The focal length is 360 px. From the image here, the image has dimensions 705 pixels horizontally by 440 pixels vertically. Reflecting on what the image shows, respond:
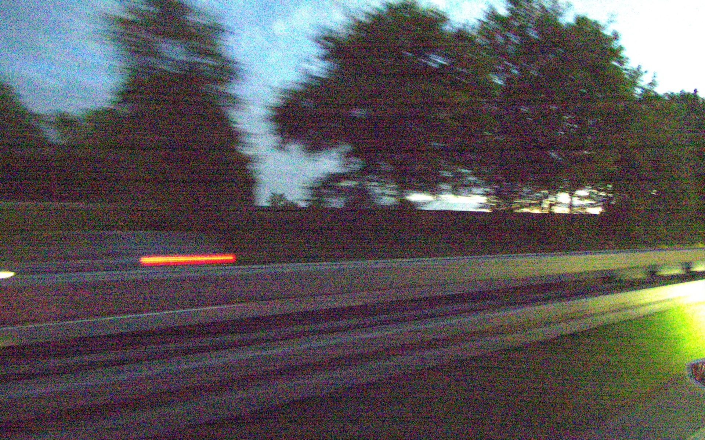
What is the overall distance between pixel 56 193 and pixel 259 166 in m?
10.4

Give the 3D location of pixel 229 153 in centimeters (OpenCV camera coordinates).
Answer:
(-506, -266, 1451)

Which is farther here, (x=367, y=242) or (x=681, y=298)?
(x=367, y=242)

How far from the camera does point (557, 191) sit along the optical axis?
27044mm

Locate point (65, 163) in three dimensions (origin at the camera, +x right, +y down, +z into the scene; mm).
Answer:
(-14360, -2810, 17891)

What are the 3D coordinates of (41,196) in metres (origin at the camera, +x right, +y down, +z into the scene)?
(-15.19, -1.22, 17.48)

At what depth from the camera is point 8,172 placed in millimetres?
16634

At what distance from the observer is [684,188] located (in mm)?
34036

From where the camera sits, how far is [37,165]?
17.2 meters

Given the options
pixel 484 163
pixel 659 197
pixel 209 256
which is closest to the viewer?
pixel 209 256

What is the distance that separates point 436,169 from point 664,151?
2598 centimetres

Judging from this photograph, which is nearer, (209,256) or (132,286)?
(132,286)

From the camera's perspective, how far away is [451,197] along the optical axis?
2418cm

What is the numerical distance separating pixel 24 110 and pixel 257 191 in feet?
77.2

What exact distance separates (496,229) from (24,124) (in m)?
38.3

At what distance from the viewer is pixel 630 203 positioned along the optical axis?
1347 inches

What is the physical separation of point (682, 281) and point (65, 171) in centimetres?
2331

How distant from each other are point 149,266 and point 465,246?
19.0 meters

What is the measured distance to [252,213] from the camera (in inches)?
741

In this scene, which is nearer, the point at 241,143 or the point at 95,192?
the point at 241,143

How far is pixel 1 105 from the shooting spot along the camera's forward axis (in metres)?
27.1

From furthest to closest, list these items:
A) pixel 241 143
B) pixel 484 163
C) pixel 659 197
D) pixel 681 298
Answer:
pixel 659 197
pixel 484 163
pixel 241 143
pixel 681 298

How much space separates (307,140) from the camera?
18.9 metres
